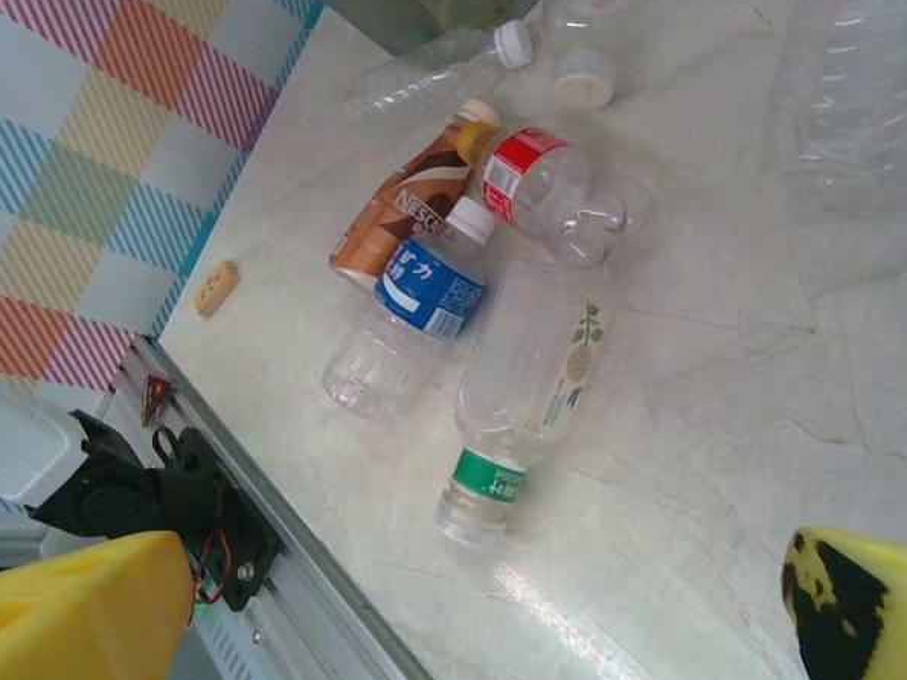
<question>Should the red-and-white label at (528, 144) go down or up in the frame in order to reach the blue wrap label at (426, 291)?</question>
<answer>Down.</answer>
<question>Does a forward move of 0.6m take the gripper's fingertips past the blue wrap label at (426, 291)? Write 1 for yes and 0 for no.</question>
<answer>1</answer>
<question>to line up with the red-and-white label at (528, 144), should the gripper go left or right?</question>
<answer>Right.</answer>
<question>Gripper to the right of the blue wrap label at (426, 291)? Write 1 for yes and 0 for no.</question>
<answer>1</answer>
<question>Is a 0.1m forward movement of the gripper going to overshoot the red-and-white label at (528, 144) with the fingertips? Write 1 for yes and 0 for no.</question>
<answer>0</answer>
